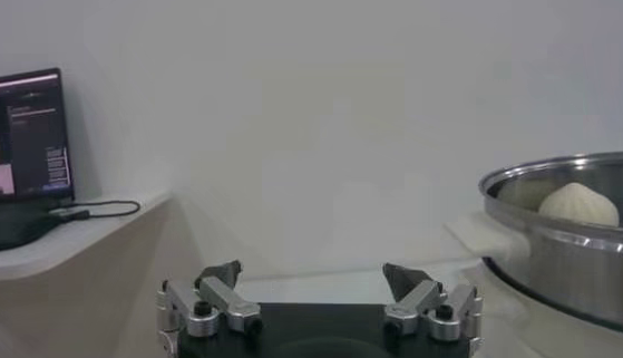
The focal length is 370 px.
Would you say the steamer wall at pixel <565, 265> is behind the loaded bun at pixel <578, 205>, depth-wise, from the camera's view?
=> No
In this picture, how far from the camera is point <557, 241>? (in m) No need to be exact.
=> About 0.28 m
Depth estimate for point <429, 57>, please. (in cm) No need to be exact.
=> About 65 cm
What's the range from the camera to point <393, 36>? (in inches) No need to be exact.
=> About 25 in
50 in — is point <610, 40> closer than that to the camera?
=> Yes
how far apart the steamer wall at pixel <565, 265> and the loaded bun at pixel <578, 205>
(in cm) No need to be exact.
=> About 17 cm
